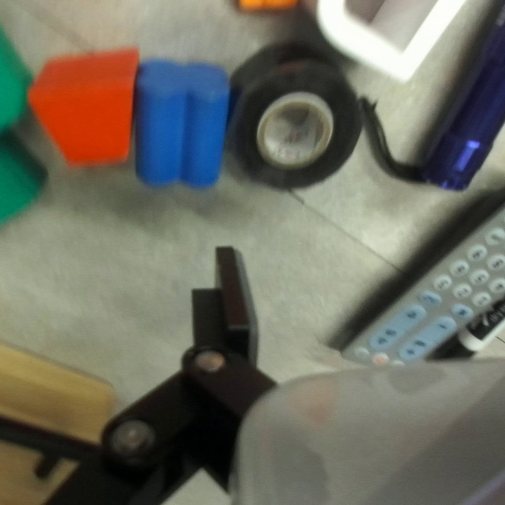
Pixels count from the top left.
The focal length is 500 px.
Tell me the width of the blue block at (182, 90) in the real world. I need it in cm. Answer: 3.6
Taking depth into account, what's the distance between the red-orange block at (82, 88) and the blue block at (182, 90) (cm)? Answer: 3.7
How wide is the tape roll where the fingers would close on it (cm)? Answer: 5.4
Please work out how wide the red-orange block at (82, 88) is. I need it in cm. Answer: 3.6
